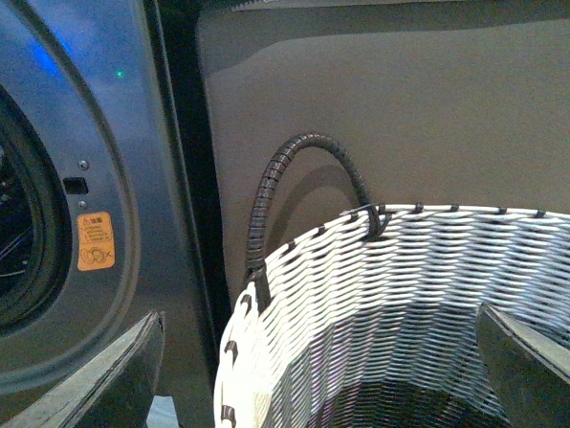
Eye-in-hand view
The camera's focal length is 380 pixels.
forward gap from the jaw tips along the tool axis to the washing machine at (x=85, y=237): 8.8 inches
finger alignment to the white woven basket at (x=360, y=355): 3.3 inches right and 10.6 inches down
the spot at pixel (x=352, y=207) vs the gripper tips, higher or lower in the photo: Higher
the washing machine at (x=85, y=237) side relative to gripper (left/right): Left
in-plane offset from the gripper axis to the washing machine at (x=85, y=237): 7.4 inches left and 4.4 inches down
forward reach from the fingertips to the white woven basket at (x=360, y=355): 8.9 inches
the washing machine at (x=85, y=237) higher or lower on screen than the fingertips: Higher
